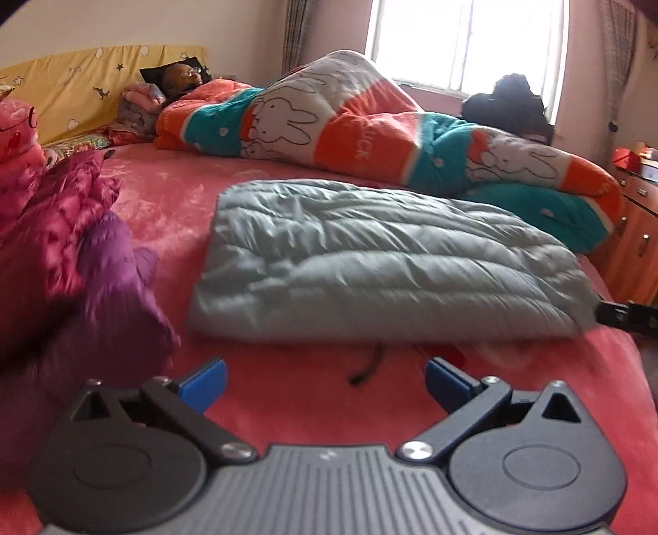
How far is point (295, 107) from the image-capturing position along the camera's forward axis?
0.64m

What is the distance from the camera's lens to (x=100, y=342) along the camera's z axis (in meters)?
0.14

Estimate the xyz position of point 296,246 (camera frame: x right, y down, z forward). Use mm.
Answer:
(-25, -33, 245)

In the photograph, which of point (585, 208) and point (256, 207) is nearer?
point (256, 207)

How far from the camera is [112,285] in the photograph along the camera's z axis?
0.15m

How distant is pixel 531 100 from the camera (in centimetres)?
59.7

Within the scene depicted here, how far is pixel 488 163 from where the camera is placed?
56.0 cm

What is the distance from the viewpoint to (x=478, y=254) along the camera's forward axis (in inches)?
10.17

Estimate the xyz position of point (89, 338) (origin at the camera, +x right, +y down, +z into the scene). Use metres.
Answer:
(-0.137, 0.030, 0.135)

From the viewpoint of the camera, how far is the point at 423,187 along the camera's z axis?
0.63 meters

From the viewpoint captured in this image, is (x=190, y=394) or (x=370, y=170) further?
(x=370, y=170)

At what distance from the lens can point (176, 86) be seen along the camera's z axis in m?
1.01

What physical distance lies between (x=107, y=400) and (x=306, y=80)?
2.683ft

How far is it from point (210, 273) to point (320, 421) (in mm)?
134

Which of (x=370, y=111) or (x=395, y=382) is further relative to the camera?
(x=370, y=111)

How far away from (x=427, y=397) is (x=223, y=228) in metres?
0.21

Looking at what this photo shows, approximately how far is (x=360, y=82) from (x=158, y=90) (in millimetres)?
943
